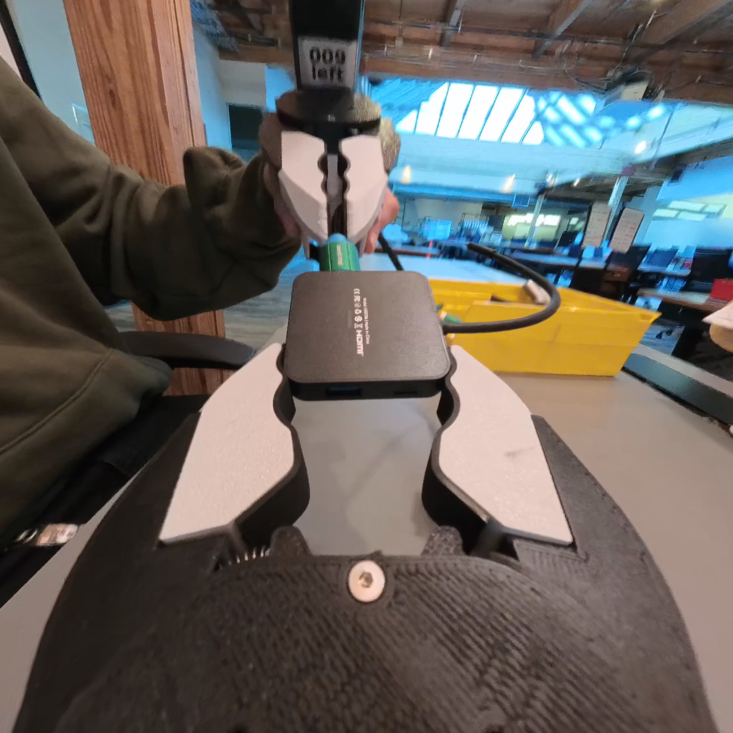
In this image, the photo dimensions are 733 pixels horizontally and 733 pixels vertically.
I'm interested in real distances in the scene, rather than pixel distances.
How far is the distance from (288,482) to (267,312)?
3.471 metres

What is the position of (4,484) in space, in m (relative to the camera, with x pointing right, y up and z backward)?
(-0.207, -0.068, -0.176)

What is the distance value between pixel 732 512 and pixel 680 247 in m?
6.838

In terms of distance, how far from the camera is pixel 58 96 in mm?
2384

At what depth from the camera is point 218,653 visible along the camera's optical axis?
43 mm

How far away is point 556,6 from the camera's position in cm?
358.0

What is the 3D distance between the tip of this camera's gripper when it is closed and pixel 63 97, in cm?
392.2

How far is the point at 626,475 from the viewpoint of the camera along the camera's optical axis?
0.881 feet

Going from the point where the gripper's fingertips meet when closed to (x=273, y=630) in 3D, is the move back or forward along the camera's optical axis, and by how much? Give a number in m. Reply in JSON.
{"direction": "back", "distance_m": 0.100}

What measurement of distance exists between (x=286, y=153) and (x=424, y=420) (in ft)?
0.829

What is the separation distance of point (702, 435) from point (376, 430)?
36.9 cm

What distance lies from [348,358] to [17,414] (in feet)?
0.730

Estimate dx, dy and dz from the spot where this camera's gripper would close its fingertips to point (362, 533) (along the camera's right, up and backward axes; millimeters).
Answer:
(-2, -114, -50)

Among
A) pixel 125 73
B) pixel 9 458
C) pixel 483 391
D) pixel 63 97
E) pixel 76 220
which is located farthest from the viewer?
pixel 63 97

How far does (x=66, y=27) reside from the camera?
240.3 cm

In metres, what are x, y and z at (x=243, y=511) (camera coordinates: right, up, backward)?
(-0.026, -0.030, -0.064)

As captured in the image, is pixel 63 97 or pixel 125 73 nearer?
pixel 125 73

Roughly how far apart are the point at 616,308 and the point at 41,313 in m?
0.698

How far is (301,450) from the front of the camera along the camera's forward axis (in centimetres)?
7.8

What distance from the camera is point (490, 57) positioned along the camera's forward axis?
13.457ft

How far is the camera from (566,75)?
421.8 cm

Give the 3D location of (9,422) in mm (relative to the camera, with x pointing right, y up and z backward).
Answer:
(-214, -33, -184)

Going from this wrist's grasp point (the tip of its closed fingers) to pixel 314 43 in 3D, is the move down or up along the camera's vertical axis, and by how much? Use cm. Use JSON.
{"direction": "up", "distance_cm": 20.0}

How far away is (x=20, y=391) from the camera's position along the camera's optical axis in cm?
19.0

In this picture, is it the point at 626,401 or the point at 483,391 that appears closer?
the point at 483,391

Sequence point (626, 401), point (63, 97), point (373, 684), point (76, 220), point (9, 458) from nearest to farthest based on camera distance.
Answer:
point (373, 684) → point (9, 458) → point (76, 220) → point (626, 401) → point (63, 97)

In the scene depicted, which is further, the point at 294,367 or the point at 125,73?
the point at 125,73
